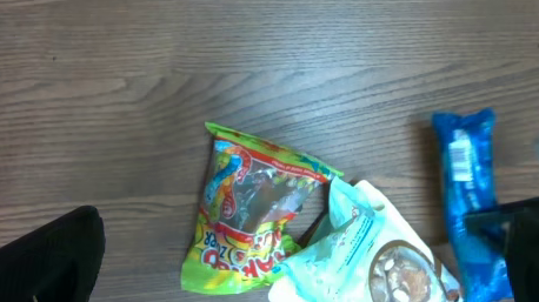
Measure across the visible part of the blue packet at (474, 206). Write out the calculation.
True size ≈ 4.6 cm
Endpoints: (447, 209), (496, 205)
Size in the image = √((496 − 447)² + (209 − 205)²) = 49 px
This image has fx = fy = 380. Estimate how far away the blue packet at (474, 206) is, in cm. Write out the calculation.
Distance from the camera = focal length × true size ÷ size in the image = 380 × 4.6 ÷ 49 = 35.7 cm
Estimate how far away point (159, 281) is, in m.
0.391
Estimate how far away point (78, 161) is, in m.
0.389
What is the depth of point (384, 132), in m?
0.429
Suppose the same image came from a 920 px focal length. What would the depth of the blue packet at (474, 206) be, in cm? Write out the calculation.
Distance from the camera = focal length × true size ÷ size in the image = 920 × 4.6 ÷ 49 = 86.4 cm
